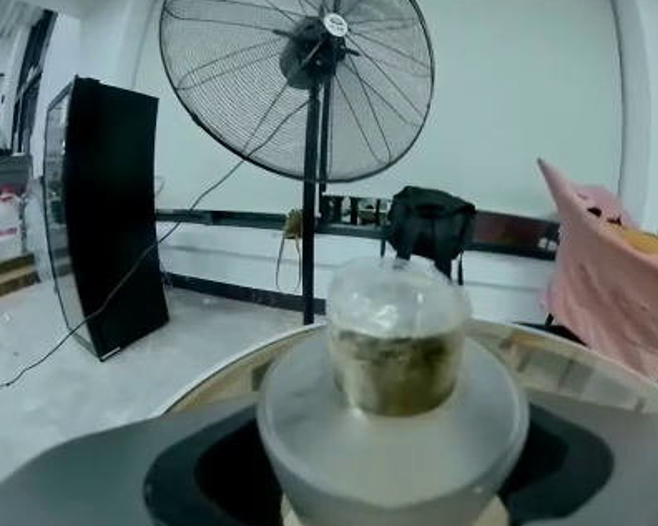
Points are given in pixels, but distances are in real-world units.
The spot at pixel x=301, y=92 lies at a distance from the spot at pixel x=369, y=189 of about 80.0 cm.
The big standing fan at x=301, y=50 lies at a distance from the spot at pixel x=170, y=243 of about 153.2 cm.
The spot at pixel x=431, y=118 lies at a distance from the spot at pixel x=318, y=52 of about 84.0 cm.
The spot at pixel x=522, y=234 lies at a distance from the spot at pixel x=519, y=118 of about 71.8 cm.
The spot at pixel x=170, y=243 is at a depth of 164.5 cm.
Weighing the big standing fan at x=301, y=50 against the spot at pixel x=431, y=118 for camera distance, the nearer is the big standing fan at x=301, y=50.
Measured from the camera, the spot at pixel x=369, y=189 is 135.1 cm away.
